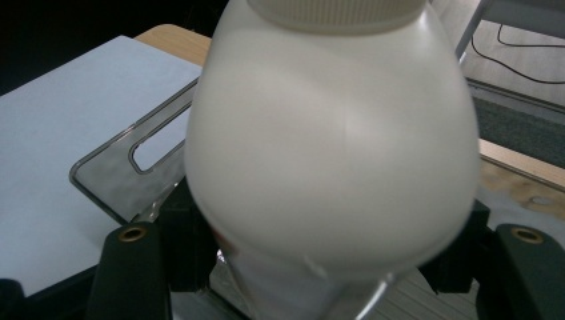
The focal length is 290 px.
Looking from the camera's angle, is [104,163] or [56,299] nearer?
[56,299]

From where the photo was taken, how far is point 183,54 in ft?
1.375

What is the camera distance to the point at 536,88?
1.341m

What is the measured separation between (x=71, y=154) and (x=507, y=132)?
1436mm

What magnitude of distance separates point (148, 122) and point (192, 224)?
0.154 metres

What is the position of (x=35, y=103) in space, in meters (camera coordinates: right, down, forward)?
(-0.278, -0.065, 0.324)

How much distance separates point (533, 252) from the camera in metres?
0.061

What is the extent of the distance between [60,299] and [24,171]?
0.277 meters

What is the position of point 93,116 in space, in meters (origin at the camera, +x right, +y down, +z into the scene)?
(-0.203, -0.048, 0.311)

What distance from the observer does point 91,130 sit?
29.8cm

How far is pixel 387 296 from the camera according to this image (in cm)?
19.7

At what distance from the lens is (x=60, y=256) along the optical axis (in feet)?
0.702

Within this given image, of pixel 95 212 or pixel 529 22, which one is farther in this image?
pixel 529 22

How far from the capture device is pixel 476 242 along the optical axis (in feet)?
0.237

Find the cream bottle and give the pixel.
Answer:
(332, 147)

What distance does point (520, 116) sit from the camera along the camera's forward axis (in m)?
1.224

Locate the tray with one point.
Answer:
(113, 176)

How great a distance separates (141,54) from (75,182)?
28.1cm

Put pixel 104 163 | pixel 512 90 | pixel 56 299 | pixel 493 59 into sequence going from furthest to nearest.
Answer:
1. pixel 493 59
2. pixel 512 90
3. pixel 104 163
4. pixel 56 299
